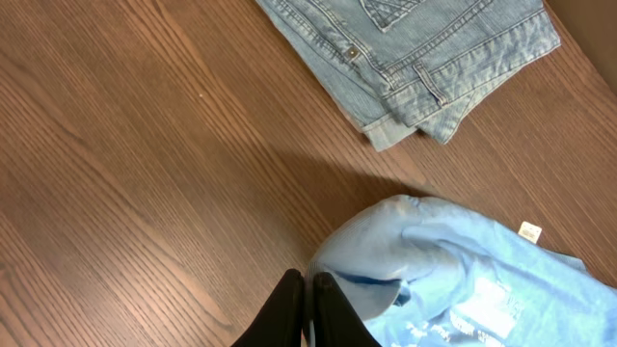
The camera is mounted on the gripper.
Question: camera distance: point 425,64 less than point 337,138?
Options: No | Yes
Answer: Yes

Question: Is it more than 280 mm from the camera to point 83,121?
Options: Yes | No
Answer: Yes

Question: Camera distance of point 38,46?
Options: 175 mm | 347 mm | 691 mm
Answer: 347 mm

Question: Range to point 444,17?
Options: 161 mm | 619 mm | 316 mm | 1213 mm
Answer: 316 mm

